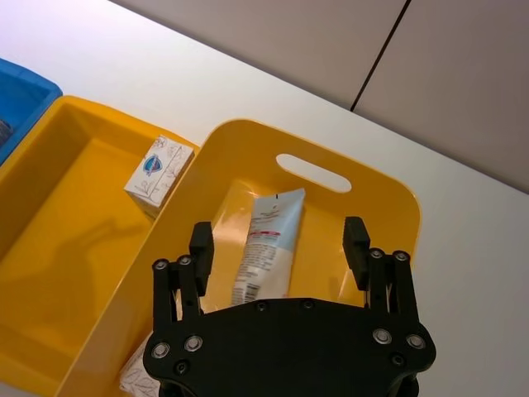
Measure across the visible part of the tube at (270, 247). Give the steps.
Physical size ≈ 5.2 cm
Opposite edges: (245, 242), (293, 252)
Size in pixels = √((293 − 245)² + (252 − 242)²) = 49 px
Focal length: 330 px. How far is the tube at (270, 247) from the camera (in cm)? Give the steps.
Distance from the camera = focal length × physical size / size in pixels = 330 × 5.2 / 49 = 35.0 cm
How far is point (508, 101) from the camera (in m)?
0.318
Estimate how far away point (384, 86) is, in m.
0.380
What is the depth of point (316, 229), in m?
0.376
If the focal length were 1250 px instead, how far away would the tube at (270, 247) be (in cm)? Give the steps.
Distance from the camera = focal length × physical size / size in pixels = 1250 × 5.2 / 49 = 132.7 cm
